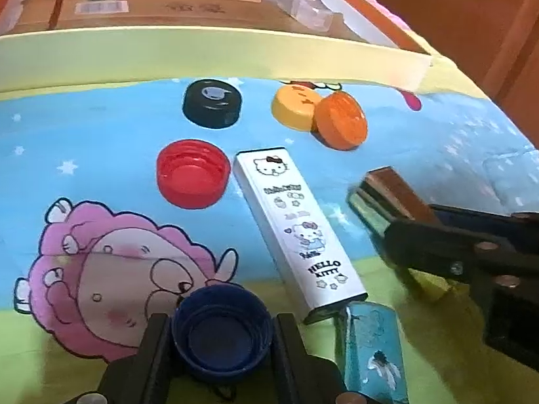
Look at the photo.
* **the blue cap at <223, 326> measured width:** 2.9 cm
* **Euclidean the blue cap at <223, 326>–the white box at <317, 273>:** 4.2 cm
